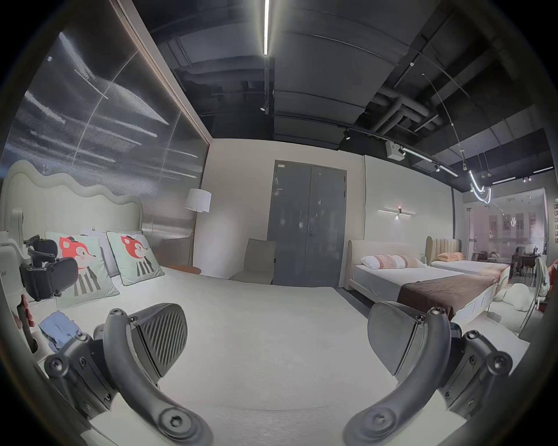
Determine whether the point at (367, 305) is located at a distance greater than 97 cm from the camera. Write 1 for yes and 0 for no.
1
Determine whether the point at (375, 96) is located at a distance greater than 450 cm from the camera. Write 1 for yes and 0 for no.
0
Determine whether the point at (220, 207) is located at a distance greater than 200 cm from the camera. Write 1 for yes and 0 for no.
1
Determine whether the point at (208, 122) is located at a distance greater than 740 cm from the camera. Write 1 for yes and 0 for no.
0
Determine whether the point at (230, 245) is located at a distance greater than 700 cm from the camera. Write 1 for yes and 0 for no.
0
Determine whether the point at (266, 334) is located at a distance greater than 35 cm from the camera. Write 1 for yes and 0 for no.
1
